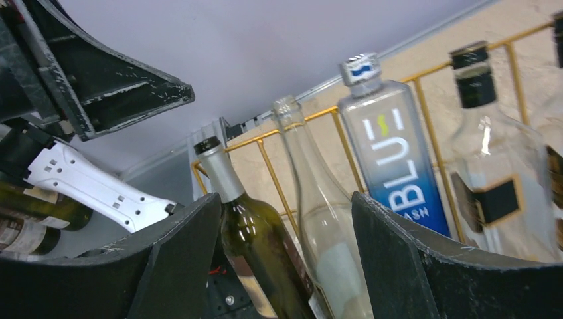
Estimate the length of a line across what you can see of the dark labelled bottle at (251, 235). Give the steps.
Physical span ≈ 6.9 cm
Edge pixels: (224, 250), (282, 220)
Apparent span = √((282 − 224)² + (250 − 220)²) = 65 px
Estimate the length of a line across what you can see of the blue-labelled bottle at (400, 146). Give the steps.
Physical span ≈ 5.9 cm
Edge pixels: (358, 161), (424, 138)
Apparent span = √((424 − 358)² + (161 − 138)²) = 70 px
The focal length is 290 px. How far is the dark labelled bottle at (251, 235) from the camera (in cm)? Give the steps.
Distance = focal length × physical span / apparent span = 290 × 6.9 / 65 = 30.8 cm
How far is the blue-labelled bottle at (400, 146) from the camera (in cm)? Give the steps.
Distance = focal length × physical span / apparent span = 290 × 5.9 / 70 = 24.4 cm
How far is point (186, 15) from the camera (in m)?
0.458
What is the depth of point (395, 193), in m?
0.265
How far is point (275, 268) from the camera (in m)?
0.307
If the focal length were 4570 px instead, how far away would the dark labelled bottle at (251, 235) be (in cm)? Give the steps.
Distance = focal length × physical span / apparent span = 4570 × 6.9 / 65 = 485.1 cm
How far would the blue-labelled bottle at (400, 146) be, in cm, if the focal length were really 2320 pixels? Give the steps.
Distance = focal length × physical span / apparent span = 2320 × 5.9 / 70 = 195.5 cm
